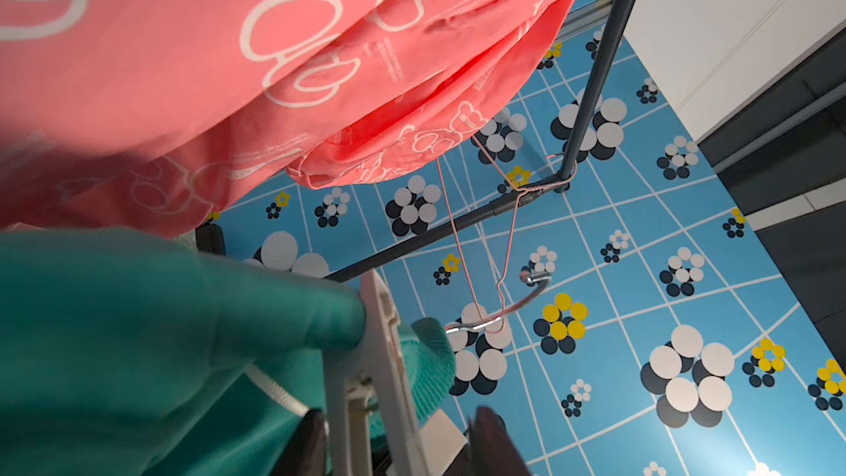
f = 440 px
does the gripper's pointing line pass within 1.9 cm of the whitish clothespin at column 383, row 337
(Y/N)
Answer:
Y
